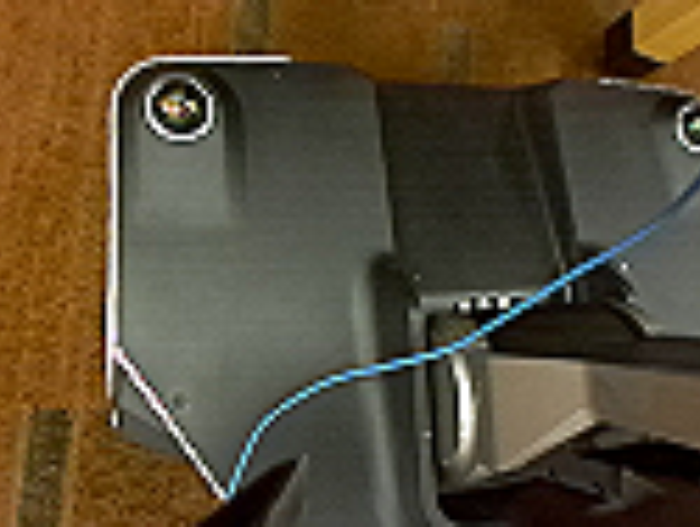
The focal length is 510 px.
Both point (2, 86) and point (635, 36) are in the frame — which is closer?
point (2, 86)

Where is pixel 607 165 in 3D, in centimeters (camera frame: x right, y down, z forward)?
(26.9, -10.3, 51.7)

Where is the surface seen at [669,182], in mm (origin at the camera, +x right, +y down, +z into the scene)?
(344, -88, 530)

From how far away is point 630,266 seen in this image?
1.655ft

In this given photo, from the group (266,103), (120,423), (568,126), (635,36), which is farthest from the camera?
(635,36)

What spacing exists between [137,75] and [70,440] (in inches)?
17.99

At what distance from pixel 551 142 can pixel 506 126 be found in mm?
51

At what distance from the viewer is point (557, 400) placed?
10.62 inches

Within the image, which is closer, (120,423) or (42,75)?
(120,423)

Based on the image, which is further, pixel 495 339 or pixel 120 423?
pixel 120 423

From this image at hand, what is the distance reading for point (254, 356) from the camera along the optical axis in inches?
15.95

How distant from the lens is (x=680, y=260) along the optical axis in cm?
51.8

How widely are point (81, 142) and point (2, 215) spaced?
0.129 metres

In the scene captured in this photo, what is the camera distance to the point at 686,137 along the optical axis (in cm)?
54.1

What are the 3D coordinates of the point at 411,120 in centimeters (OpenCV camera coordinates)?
(6.3, -14.6, 51.5)

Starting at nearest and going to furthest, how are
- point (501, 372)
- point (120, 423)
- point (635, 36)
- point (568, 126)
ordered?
point (501, 372) → point (120, 423) → point (568, 126) → point (635, 36)

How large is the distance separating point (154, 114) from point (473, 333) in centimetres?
30.4

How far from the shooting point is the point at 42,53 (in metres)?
0.678

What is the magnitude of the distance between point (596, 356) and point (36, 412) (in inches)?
25.37

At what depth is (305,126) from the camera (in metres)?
0.451

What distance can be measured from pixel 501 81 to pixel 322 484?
704 millimetres

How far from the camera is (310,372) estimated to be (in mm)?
407

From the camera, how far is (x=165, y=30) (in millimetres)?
713
